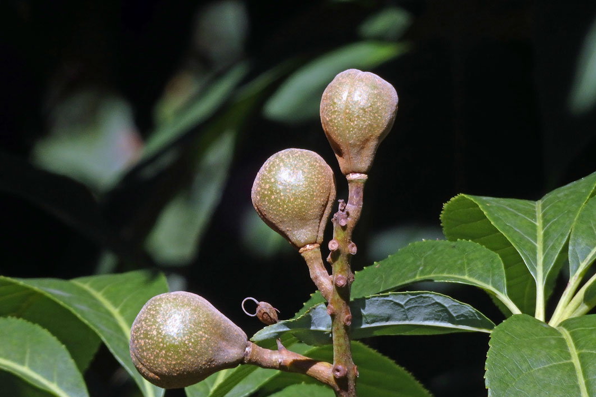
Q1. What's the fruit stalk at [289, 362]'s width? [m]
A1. 0.008 metres

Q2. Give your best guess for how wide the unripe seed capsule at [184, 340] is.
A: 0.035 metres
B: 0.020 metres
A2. A: 0.035 metres

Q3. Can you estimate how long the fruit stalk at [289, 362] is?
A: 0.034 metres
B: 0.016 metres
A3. A: 0.034 metres

